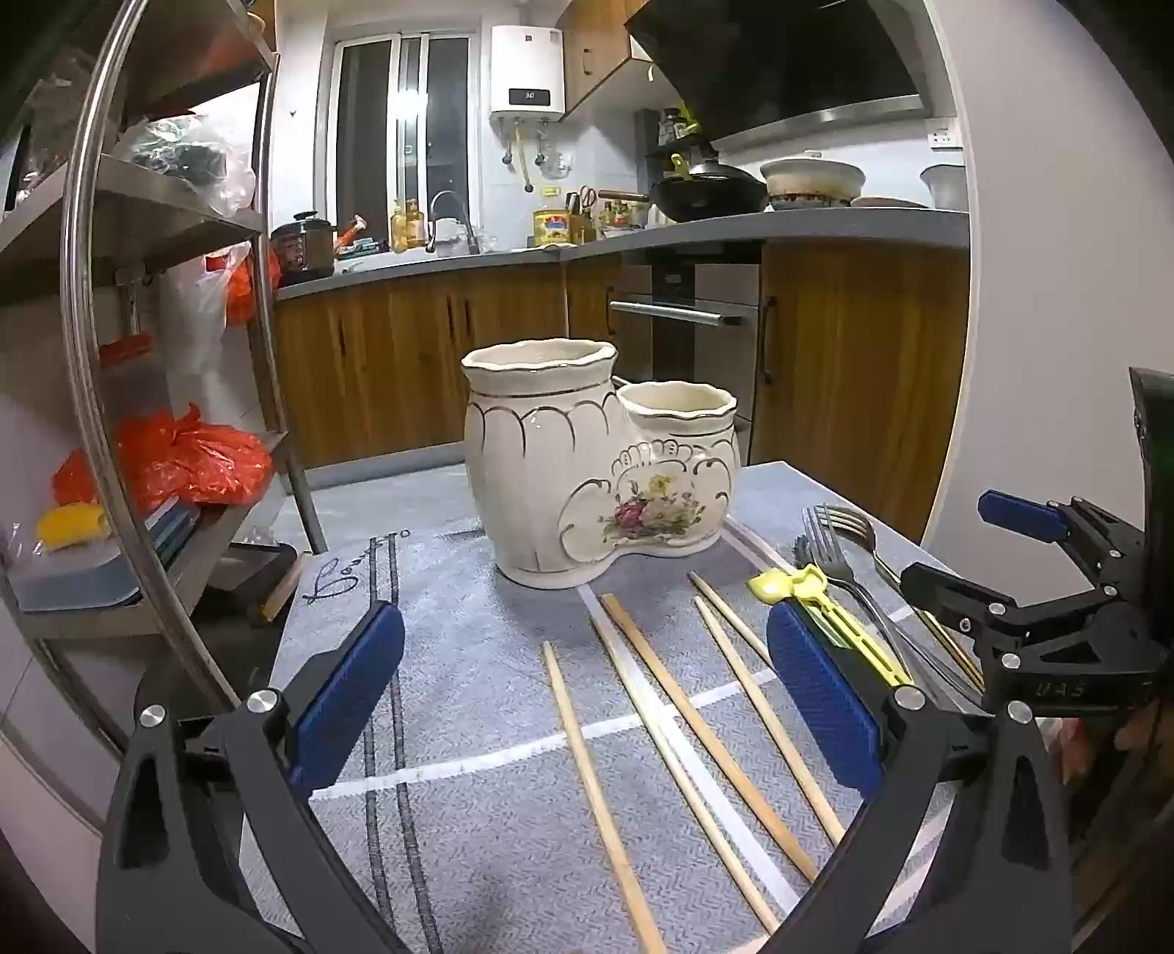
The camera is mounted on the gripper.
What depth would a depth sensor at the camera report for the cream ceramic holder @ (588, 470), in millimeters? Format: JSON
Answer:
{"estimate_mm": 230}
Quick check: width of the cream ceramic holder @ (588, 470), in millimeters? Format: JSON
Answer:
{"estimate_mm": 161}
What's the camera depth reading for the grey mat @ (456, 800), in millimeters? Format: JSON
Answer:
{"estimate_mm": 139}
